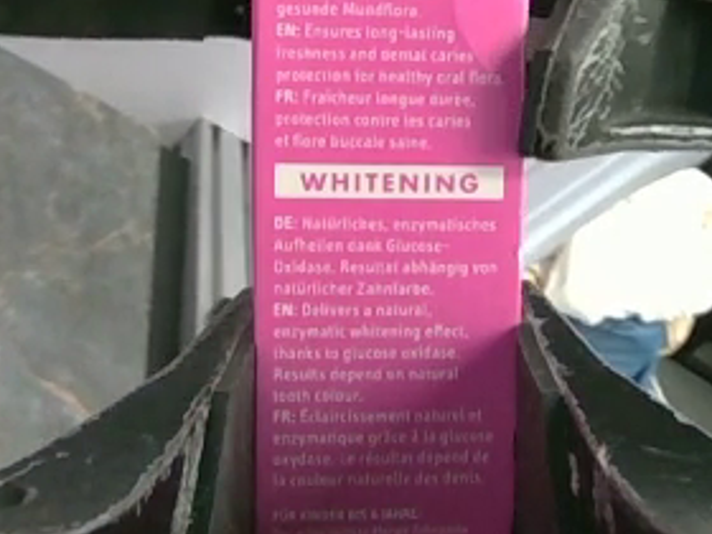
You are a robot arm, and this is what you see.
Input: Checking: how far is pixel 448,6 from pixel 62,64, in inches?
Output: 26.1 in
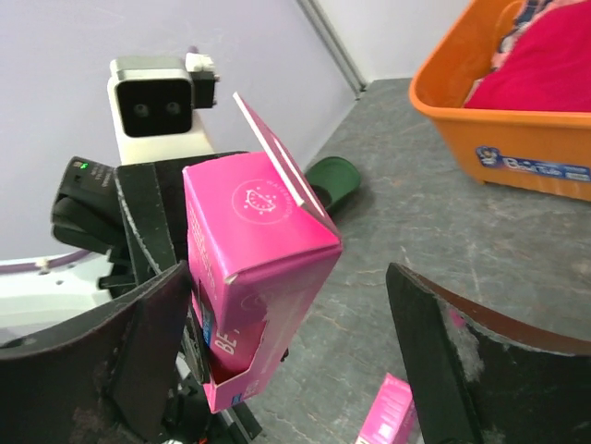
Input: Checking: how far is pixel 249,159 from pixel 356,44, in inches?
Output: 32.9 in
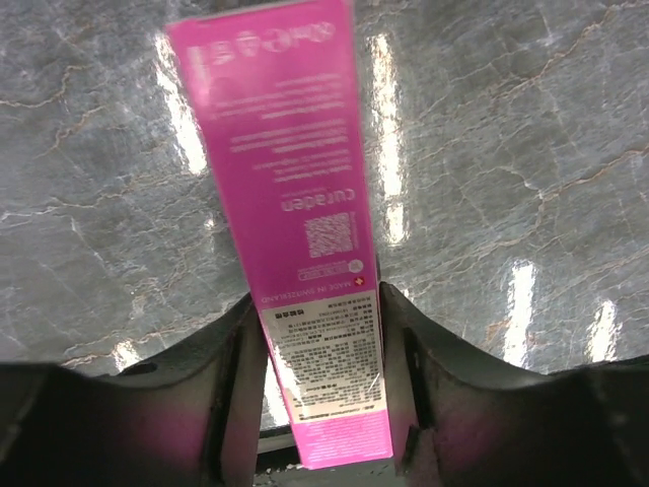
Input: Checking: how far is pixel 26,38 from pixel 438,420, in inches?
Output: 5.3 in
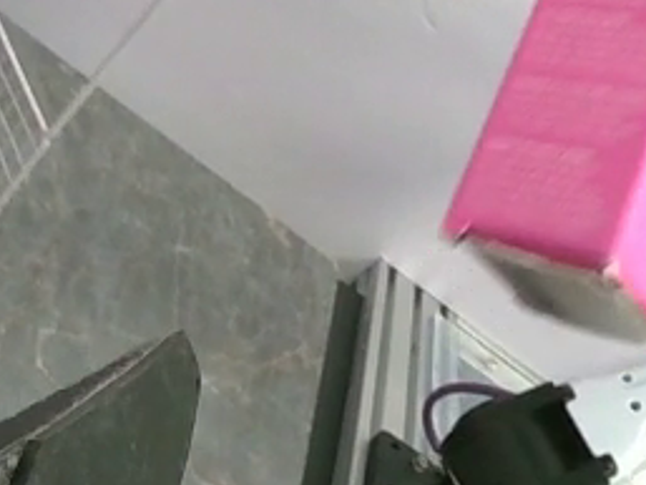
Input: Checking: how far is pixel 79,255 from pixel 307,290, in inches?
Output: 7.5 in
